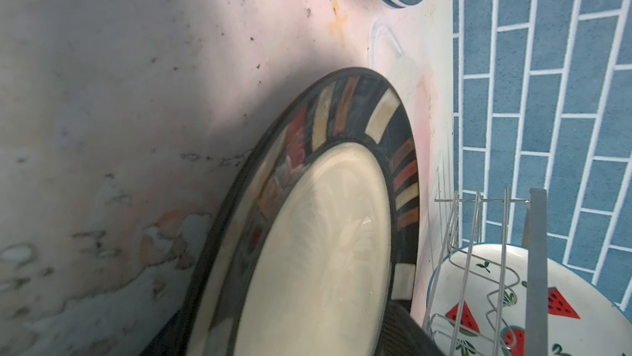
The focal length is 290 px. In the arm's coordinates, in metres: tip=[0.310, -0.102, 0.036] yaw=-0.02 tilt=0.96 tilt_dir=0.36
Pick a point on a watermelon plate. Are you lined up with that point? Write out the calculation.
Watermelon plate: at (563, 316)
Going straight down, the gripper lands at: (257, 305)
Gap right in the image ≈ 0.342 m
Gap up in the image ≈ -0.149 m
Image right, in the arm's axes = (cos(yaw), sin(yaw)) = (cos(-0.02), sin(-0.02)) = (1.000, -0.020)
Image up, in the arm's axes = (-sin(yaw), cos(yaw)) = (0.020, 1.000)
Move = gap right * image right + gap up * image up = 0.342 * (1.000, -0.020) + (-0.149) * (0.020, 1.000) = (0.339, -0.156) m
New position = tip + move = (0.310, -0.102) + (0.339, -0.156) = (0.649, -0.258) m
Distance to move = sqrt(0.339^2 + (-0.156)^2) = 0.373 m
Lined up (within 0.02 m)? 0.373 >= 0.02, so no
